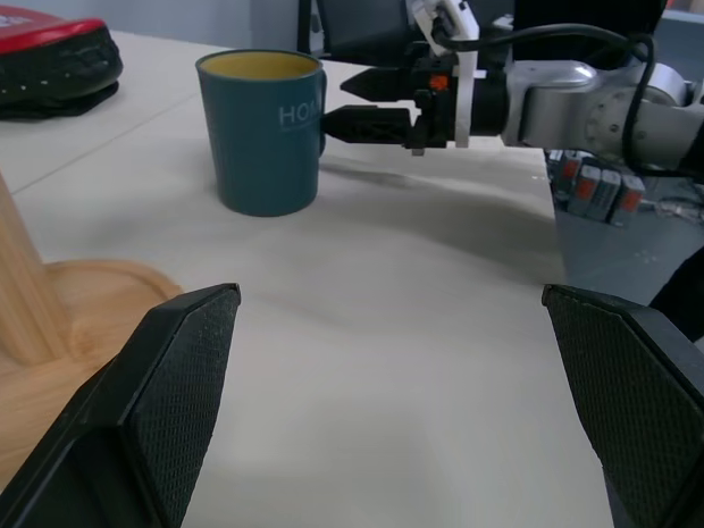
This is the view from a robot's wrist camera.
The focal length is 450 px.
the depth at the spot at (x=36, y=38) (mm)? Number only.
405
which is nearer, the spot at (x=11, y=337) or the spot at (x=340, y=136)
spot at (x=11, y=337)
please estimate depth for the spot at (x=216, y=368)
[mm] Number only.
88
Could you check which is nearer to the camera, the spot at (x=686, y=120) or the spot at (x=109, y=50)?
spot at (x=686, y=120)
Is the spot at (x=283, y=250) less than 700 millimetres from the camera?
yes
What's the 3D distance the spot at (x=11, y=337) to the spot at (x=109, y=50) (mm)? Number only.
392
